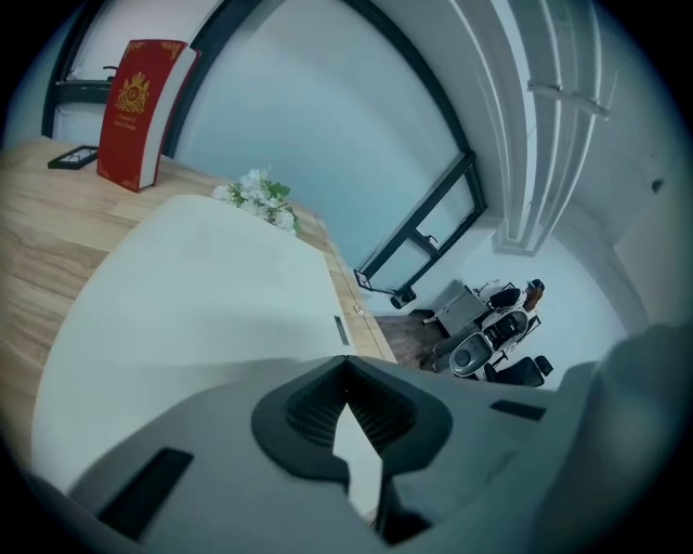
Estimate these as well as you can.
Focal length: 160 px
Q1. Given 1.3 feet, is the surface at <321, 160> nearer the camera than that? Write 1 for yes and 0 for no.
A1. 0

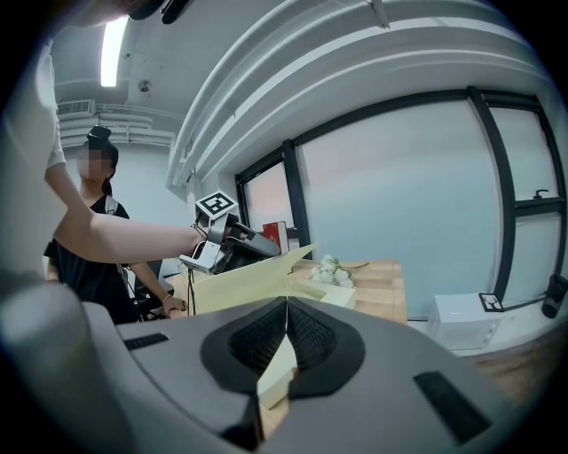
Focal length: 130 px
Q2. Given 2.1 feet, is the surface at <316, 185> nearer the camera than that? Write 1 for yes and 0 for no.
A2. 0

